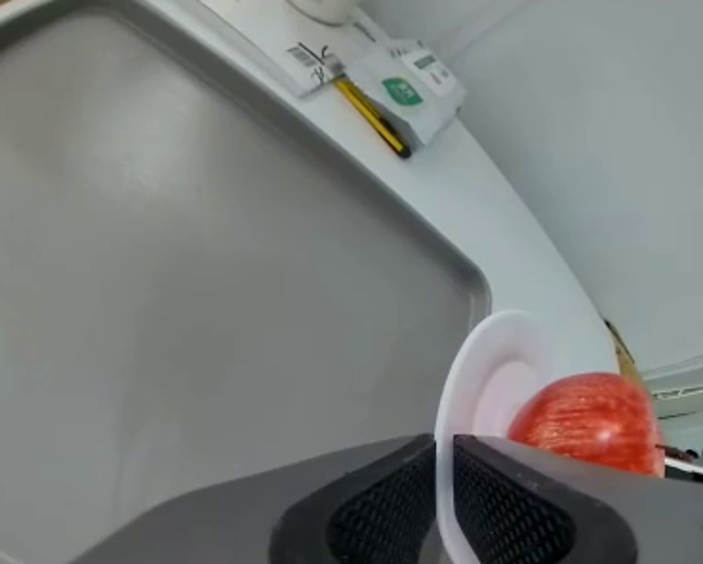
Q: Need depth of pixel x=284, y=261 from the camera.
A: The depth is 16.1 cm.
Q: how about pixel x=204, y=401, is it farther than 20 cm from the camera
A: no
Q: Which object has the greater depth, pixel x=351, y=77 or pixel x=181, y=235?
A: I think pixel x=351, y=77.
